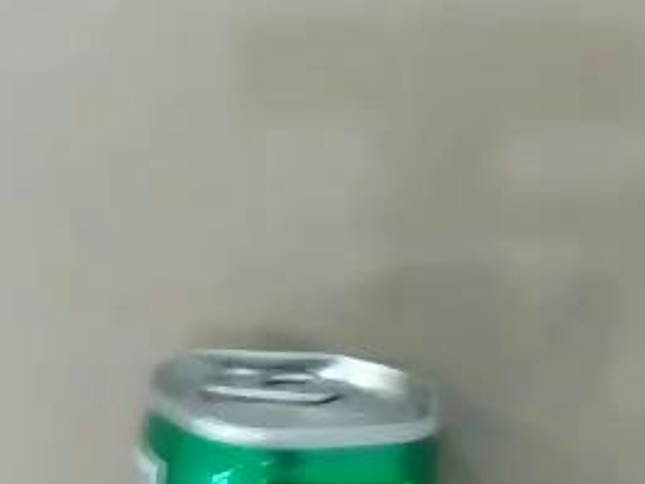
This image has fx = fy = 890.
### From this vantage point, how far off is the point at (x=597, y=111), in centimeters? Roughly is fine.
17 cm

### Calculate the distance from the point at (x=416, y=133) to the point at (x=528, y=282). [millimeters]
37 mm

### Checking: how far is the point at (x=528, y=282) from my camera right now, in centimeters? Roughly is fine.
17 cm

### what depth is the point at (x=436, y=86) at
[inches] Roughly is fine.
7 in

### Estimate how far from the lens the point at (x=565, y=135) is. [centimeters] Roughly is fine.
17 cm

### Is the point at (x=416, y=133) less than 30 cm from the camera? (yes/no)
Yes

